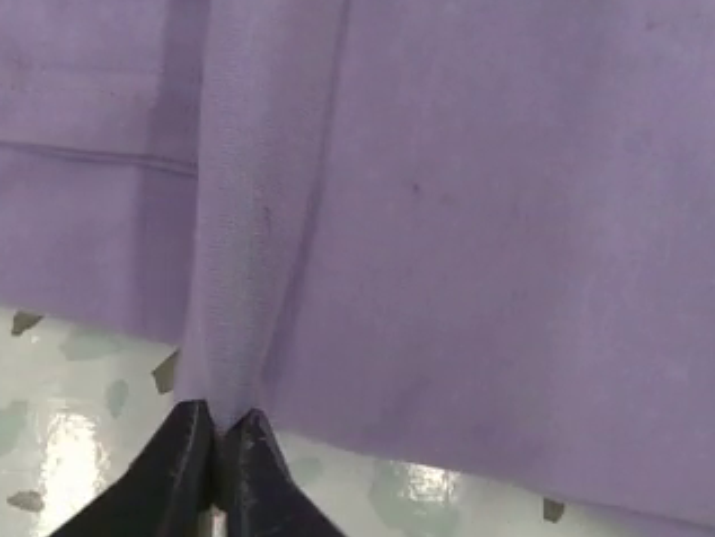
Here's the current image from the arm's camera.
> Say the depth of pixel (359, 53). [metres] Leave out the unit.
0.204
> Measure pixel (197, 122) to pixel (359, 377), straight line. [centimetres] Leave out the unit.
7.1
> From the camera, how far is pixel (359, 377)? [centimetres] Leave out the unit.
21.0
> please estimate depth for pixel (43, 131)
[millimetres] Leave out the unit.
189
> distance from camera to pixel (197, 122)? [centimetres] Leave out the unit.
19.4
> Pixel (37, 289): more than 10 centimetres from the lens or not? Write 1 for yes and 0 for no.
1
